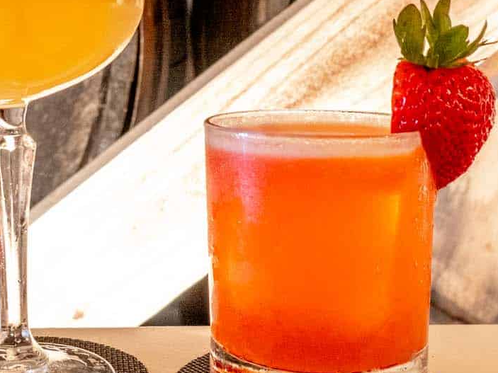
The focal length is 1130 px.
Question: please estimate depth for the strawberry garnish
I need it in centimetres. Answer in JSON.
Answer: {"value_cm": 35.5}

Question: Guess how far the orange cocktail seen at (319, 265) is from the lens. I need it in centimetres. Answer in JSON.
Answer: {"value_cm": 36.3}

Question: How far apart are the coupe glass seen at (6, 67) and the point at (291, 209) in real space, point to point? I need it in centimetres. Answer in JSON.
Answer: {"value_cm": 12.8}

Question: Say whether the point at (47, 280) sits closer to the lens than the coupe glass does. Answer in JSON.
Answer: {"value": false}

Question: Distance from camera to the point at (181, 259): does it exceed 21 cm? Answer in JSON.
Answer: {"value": true}

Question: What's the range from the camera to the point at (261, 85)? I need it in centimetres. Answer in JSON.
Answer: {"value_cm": 49.5}

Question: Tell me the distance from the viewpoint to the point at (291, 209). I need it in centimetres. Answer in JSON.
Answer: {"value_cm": 36.4}

